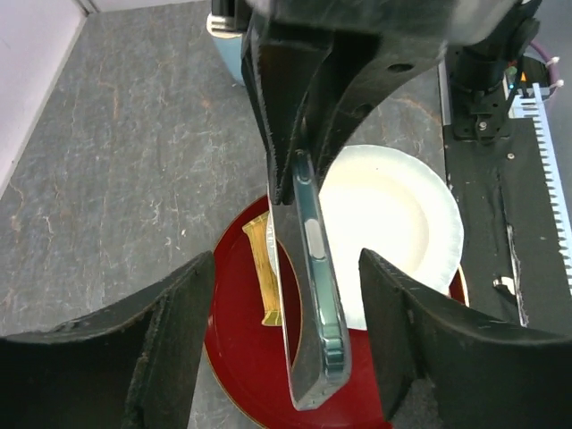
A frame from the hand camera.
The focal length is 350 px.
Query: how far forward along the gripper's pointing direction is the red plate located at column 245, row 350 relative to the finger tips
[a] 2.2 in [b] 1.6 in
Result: [a]
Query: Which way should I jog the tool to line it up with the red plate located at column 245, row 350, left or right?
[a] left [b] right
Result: [a]
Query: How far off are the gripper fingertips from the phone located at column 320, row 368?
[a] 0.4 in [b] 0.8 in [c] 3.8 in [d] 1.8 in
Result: [d]
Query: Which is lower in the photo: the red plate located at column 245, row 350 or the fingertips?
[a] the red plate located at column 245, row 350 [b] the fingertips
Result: [a]
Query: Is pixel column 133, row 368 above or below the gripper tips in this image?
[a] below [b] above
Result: [a]
